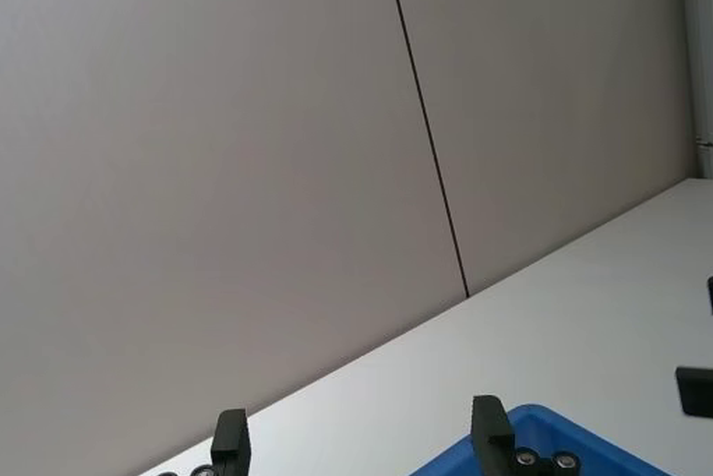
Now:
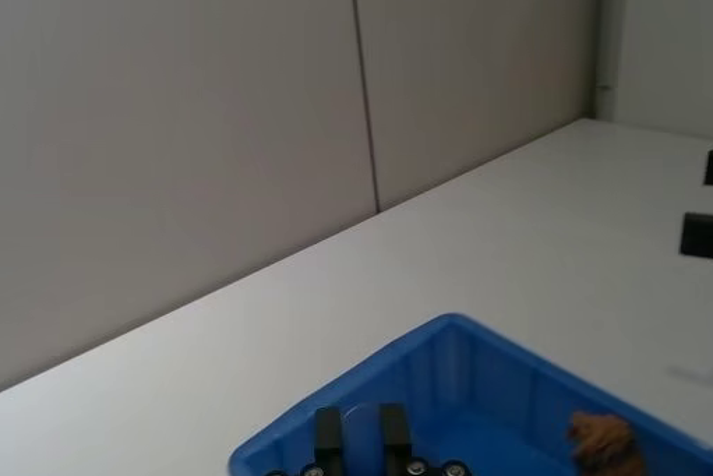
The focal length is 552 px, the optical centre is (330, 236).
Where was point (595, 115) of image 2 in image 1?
[702, 173]
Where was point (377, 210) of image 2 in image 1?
[466, 294]
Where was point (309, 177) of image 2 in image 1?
[391, 268]
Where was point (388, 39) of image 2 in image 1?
[458, 128]
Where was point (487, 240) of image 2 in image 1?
[583, 320]
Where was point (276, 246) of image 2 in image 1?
[364, 337]
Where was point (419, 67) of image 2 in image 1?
[494, 150]
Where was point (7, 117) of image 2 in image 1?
[114, 238]
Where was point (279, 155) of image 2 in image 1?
[359, 249]
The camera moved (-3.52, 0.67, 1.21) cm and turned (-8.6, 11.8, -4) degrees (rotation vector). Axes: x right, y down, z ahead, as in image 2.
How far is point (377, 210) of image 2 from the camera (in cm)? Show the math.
Same point in image 1: (466, 294)
Lens distortion: small
Corrected for the turn = (466, 294) rotated by (8.6, -11.8, 4) degrees = (348, 215)
Shift in x = 348 − 377 = -29 px
Pixels from centre = 348 − 330 = 18 px
Depth = (focal length × move right − pixels from centre × move ahead) ÷ shift = (552 × (-3.52) − 18 × 1.21) ÷ (-29) = (-1943.04 − 21.78) ÷ (-29) = -1964.82 ÷ (-29) = 67.8 cm
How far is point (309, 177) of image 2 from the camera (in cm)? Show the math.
Same point in image 1: (391, 268)
Lens distortion: small
Corrected for the turn = (391, 268) rotated by (8.6, -11.8, 4) degrees = (277, 185)
Shift in x = 277 − 309 = -32 px
Pixels from centre = 277 − 330 = -53 px
Depth = (focal length × move right − pixels from centre × move ahead) ÷ shift = (552 × (-3.52) − (-53) × 1.21) ÷ (-32) = (-1943.04 − (-64.13)) ÷ (-32) = -1878.91 ÷ (-32) = 58.7 cm
